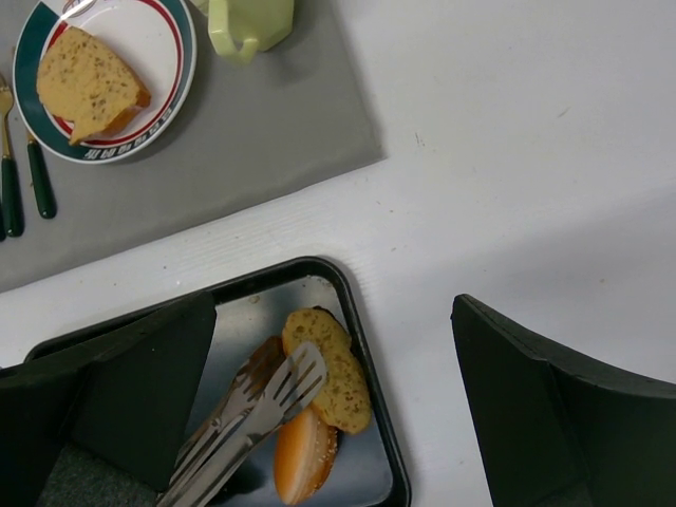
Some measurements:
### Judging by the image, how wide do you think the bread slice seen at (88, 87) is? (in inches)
4.3

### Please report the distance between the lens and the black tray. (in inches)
15.1

